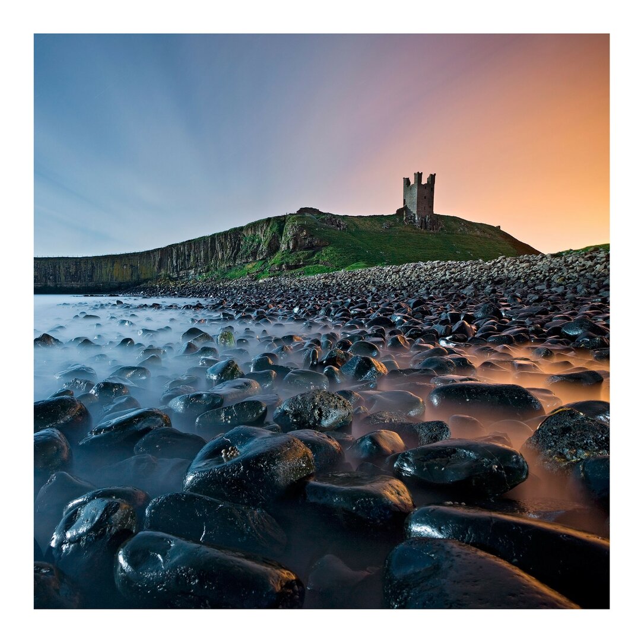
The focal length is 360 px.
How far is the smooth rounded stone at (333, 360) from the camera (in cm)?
379.1
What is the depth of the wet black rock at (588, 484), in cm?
147.2
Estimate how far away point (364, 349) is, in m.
4.26
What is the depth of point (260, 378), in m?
3.40
